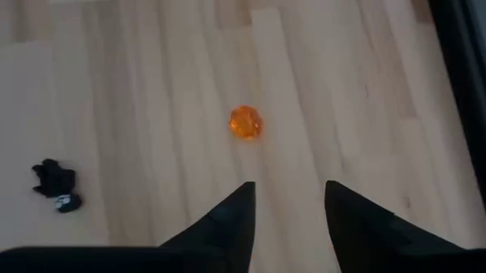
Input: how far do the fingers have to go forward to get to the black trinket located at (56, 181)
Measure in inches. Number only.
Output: 1.9
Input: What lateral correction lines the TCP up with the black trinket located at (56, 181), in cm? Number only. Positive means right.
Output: -13.6
